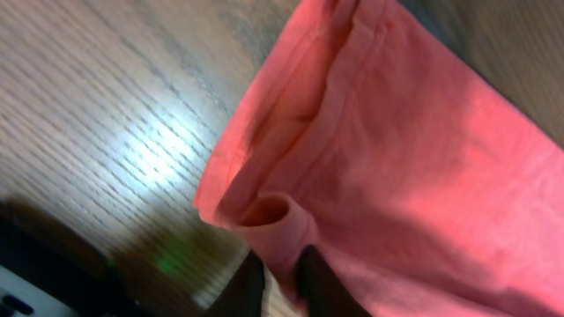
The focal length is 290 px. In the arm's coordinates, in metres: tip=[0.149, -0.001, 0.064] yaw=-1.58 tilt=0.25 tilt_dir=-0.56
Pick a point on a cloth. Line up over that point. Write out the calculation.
Cloth: at (381, 163)
Going straight down, the gripper lands at: (267, 191)
Offset right in the image ≈ 0.068 m
Offset up in the image ≈ 0.014 m
Image right, in the arm's axes = (cos(yaw), sin(yaw)) = (cos(-1.58), sin(-1.58)) = (-0.009, -1.000)
Image up, in the arm's axes = (-sin(yaw), cos(yaw)) = (1.000, -0.009)
Move = offset right × image right + offset up × image up = 0.068 × (-0.009, -1.000) + 0.014 × (1.000, -0.009) = (0.013, -0.068) m
Target = tip + move = (0.149, -0.001) + (0.013, -0.068) = (0.162, -0.069) m
Distance to move = √(0.013² + (-0.068)²) = 0.069 m
Already lined up (within 0.02 m)? 0.069 ≥ 0.02, so no
